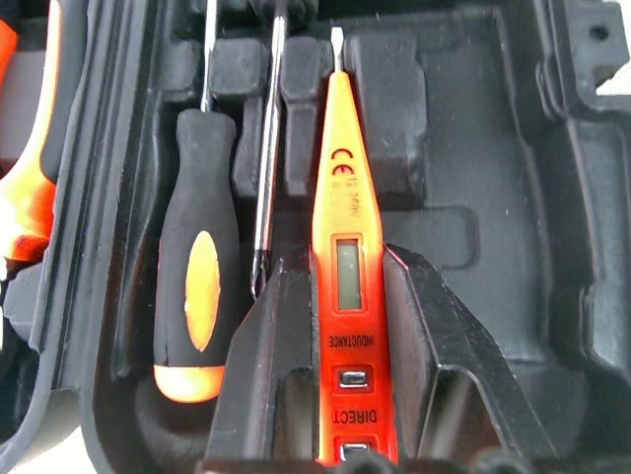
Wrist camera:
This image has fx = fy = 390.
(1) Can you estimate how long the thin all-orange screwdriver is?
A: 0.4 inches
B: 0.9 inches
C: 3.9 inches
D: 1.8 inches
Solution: C
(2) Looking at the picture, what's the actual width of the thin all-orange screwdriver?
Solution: 0.7 inches
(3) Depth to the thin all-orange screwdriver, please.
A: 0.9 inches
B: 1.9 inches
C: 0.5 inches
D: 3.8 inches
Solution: D
